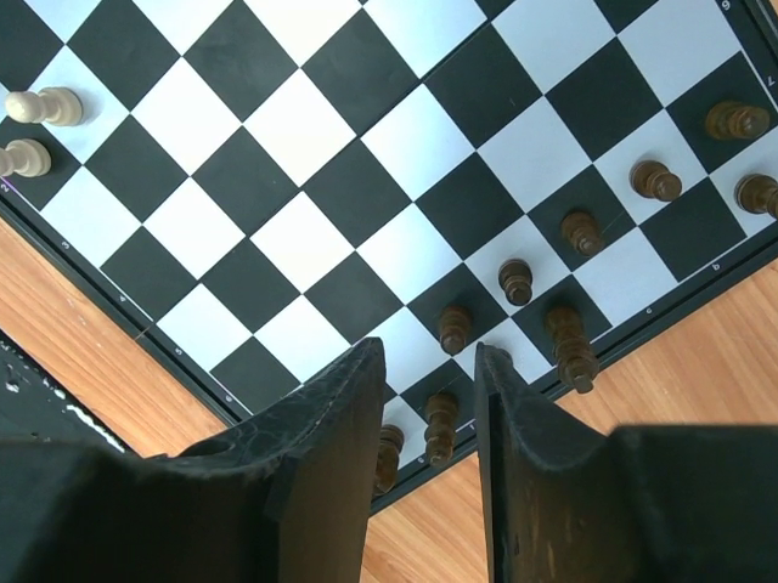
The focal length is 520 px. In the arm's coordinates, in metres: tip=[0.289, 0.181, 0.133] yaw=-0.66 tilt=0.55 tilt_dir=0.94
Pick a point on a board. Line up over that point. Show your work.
Board: pixel (326, 152)
Spot straight below the gripper: (441, 259)
Error right in the picture ≈ -0.049 m
Error up in the picture ≈ 0.049 m
Picture right, in the arm's axes = (cos(yaw), sin(yaw)) = (cos(-0.66), sin(-0.66)) = (0.790, -0.613)
Picture up, in the arm's axes = (-sin(yaw), cos(yaw)) = (0.613, 0.790)
Move = error right * picture right + error up * picture up = -0.049 * (0.790, -0.613) + 0.049 * (0.613, 0.790) = (-0.009, 0.069) m
New position = tip + move = (0.289, 0.181) + (-0.009, 0.069) = (0.280, 0.250) m
Length of the move = sqrt((-0.009)^2 + 0.069^2) = 0.070 m
Already lined up (within 0.02 m)? 0.070 >= 0.02, so no
